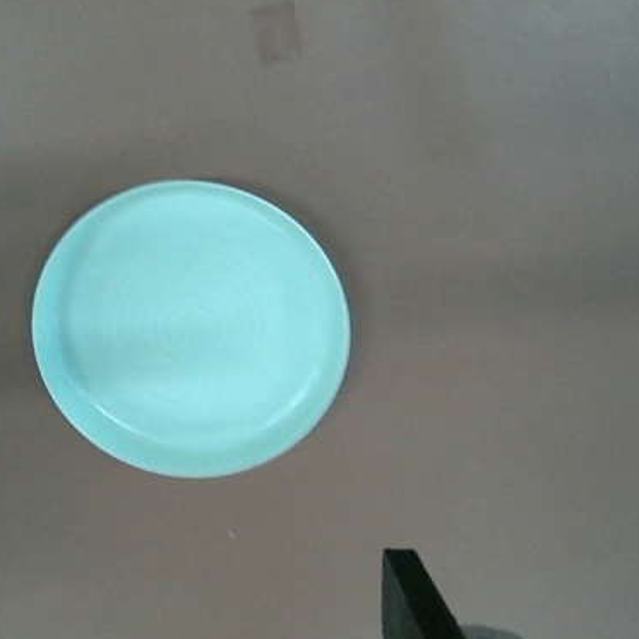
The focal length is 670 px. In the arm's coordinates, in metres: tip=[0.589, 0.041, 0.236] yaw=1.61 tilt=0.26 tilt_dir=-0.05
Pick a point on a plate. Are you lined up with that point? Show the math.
Plate: at (189, 307)
Spot straight below the gripper: (221, 279)
Gap right in the image ≈ -0.020 m
Gap up in the image ≈ -0.017 m
Image right, in the arm's axes = (cos(yaw), sin(yaw)) = (cos(1.61), sin(1.61)) = (-0.039, 0.999)
Image up, in the arm's axes = (-sin(yaw), cos(yaw)) = (-0.999, -0.039)
Move = gap right * image right + gap up * image up = -0.020 * (-0.039, 0.999) + (-0.017) * (-0.999, -0.039) = (0.018, -0.019) m
Goal = tip + move = (0.589, 0.041) + (0.018, -0.019) = (0.607, 0.022) m
Length of the move = sqrt(0.018^2 + (-0.019)^2) = 0.026 m
Lined up (within 0.02 m)? 0.026 >= 0.02, so no
